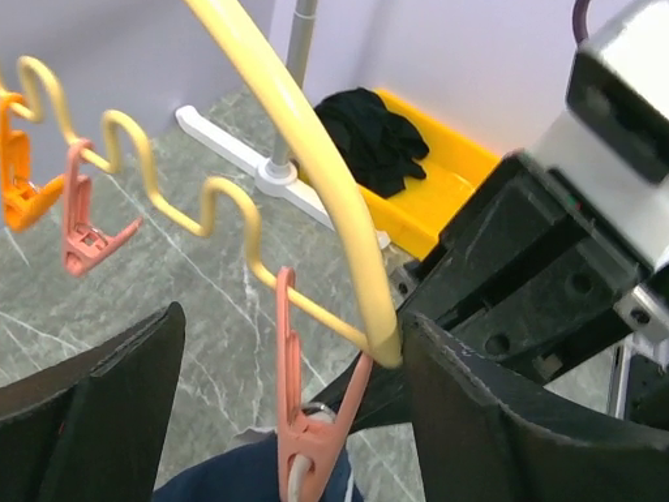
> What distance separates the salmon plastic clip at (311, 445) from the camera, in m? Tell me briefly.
Looks like 0.157 m.
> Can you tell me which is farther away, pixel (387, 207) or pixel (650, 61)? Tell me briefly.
It would be pixel (387, 207).
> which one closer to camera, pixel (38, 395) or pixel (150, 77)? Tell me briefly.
Pixel (38, 395) sits closer.
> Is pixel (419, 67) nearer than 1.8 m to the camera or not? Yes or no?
yes
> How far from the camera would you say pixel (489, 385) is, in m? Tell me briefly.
Depth: 0.092 m.
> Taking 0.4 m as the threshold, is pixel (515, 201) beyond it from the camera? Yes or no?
no
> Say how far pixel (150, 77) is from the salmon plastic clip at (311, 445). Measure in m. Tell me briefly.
The distance is about 0.640 m.
